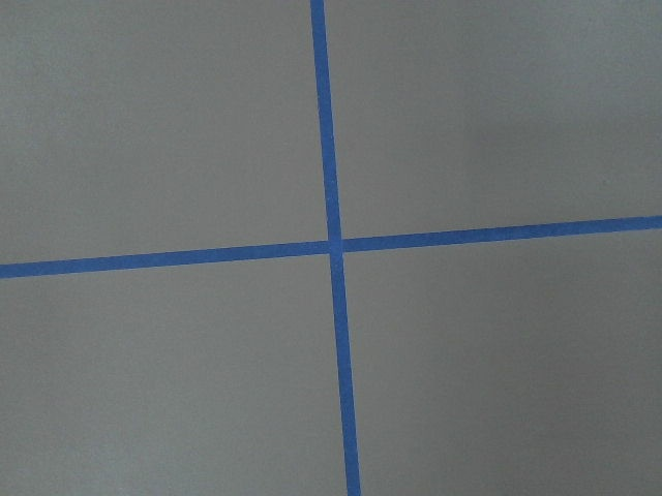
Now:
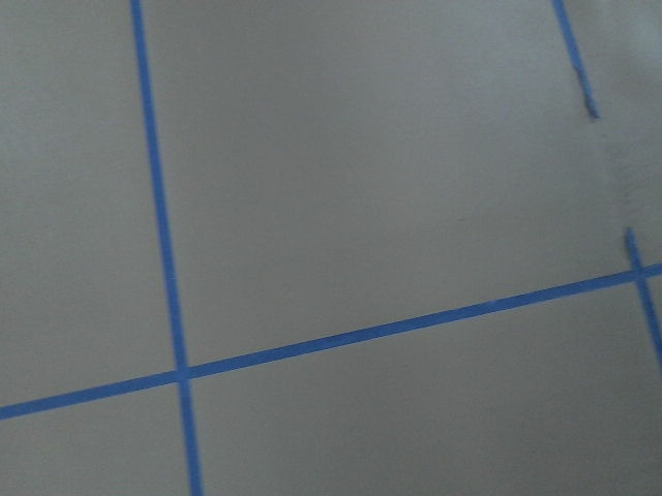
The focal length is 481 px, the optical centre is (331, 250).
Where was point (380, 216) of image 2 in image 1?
[547, 99]
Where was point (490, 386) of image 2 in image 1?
[636, 312]
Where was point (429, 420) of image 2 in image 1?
[563, 337]
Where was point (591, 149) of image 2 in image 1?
out of view
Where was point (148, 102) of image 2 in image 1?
out of view
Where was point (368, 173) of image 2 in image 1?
[542, 44]
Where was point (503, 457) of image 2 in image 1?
[634, 387]
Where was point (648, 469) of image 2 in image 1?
out of view
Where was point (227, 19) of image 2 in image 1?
out of view
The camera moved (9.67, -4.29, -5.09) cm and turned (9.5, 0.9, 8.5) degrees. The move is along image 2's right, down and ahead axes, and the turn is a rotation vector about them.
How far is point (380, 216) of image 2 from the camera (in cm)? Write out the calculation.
Same point in image 1: (547, 99)
Lens distortion: small
Without the rotation = (547, 99) rotated by (-9.5, -0.9, -8.5) degrees = (512, 156)
Parallax in x = 512 − 380 = 132 px
Pixels from centre = 512 − 331 = 181 px
Depth = (focal length × move right − pixels from centre × move ahead) ÷ parallax = (481 × 9.67 − 181 × (-5.09)) ÷ 132 = (4651.27 − (-921.29)) ÷ 132 = 5572.56 ÷ 132 = 42.2 cm
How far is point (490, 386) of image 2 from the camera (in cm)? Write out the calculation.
Same point in image 1: (636, 312)
Lens distortion: small
Without the rotation = (636, 312) rotated by (-9.5, -0.9, -8.5) degrees = (646, 347)
Parallax in x = 646 − 490 = 156 px
Pixels from centre = 646 − 331 = 315 px
Depth = (focal length × move right − pixels from centre × move ahead) ÷ parallax = (481 × 9.67 − 315 × (-5.09)) ÷ 156 = (4651.27 − (-1603.35)) ÷ 156 = 6254.62 ÷ 156 = 40.1 cm
